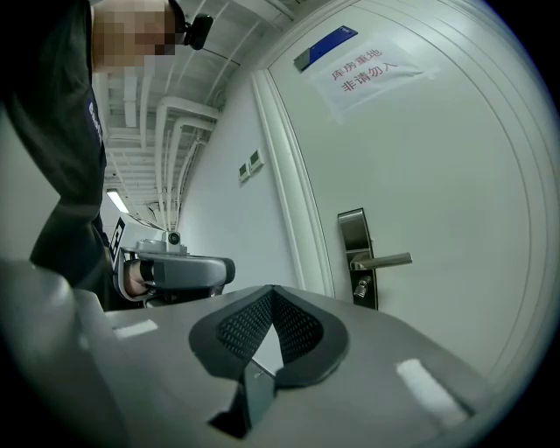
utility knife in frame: 0
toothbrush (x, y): not in this picture
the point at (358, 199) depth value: 12 inches
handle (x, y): (385, 262)
